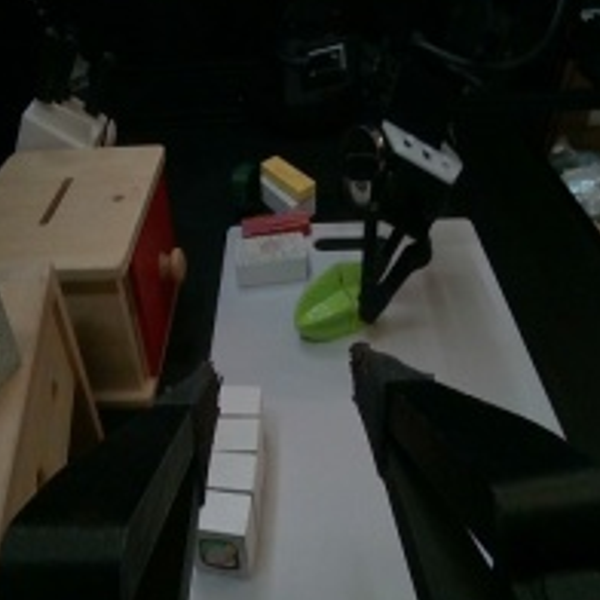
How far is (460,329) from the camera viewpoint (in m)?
0.409

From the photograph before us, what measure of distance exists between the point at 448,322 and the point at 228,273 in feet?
0.672

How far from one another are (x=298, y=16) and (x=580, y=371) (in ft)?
1.525

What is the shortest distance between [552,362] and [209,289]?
295mm

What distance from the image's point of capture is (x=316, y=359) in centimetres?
39.3

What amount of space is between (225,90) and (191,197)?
0.236m

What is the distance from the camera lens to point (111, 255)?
0.306 meters

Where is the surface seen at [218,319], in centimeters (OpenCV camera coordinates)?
(-7.3, 1.3, 42.5)

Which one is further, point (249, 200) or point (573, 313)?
point (249, 200)

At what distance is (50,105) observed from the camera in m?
0.389

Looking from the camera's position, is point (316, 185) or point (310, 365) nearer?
point (310, 365)

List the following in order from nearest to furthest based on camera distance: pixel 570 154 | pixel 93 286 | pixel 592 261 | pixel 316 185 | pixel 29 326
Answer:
1. pixel 29 326
2. pixel 93 286
3. pixel 592 261
4. pixel 316 185
5. pixel 570 154

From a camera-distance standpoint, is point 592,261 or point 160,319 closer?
point 160,319

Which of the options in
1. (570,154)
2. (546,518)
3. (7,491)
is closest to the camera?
(546,518)

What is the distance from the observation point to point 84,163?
379mm

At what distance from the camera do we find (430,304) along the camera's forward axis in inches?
16.88

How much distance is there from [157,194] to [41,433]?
186 mm

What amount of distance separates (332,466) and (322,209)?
0.255m

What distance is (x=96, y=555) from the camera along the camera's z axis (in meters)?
0.068

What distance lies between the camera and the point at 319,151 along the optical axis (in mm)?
612

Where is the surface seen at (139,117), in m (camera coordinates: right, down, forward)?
(-0.241, -0.205, 0.708)

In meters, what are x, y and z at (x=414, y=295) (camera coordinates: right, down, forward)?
(0.103, -0.003, 0.437)

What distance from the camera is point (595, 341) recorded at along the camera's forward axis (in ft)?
1.304
